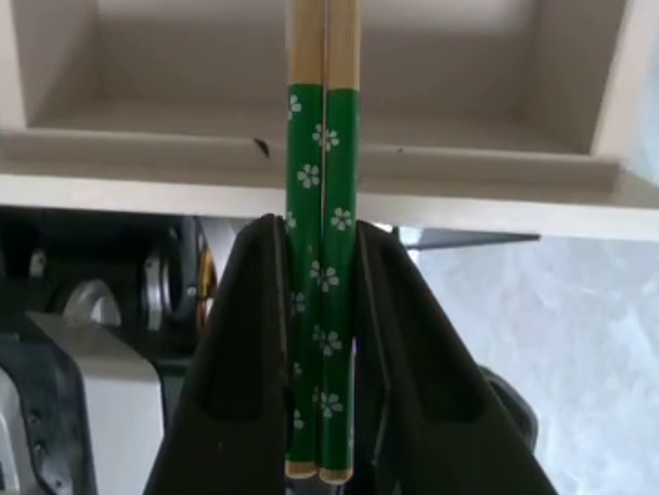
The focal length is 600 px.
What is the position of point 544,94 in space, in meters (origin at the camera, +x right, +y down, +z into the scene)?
(0.142, -0.102, 0.414)

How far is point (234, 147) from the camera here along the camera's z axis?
334 mm

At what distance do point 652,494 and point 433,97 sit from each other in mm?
1035

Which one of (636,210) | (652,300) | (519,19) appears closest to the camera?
(636,210)

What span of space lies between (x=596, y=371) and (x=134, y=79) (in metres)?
0.888

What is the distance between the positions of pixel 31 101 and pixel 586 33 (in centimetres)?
32.6

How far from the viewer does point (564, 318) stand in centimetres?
98.1

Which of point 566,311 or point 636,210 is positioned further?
point 566,311

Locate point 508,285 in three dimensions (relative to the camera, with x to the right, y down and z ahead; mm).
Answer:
(273, 61, 953)

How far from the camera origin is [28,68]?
0.339m

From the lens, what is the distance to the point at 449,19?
0.442 meters

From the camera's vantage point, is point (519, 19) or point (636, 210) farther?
point (519, 19)

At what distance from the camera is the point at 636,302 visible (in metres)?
0.970

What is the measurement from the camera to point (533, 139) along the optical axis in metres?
0.377

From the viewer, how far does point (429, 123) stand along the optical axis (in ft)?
1.374

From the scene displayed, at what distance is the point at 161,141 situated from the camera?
13.16 inches

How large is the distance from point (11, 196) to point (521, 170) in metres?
0.279

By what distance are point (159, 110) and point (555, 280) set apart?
0.725m

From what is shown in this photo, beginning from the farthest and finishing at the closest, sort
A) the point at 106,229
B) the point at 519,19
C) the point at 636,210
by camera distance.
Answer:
the point at 106,229 > the point at 519,19 > the point at 636,210

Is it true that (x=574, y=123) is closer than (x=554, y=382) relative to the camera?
Yes

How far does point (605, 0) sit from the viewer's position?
1.104ft

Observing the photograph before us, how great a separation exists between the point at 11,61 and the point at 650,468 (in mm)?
1209

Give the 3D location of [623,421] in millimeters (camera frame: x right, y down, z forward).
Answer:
(503, 301, 1072)
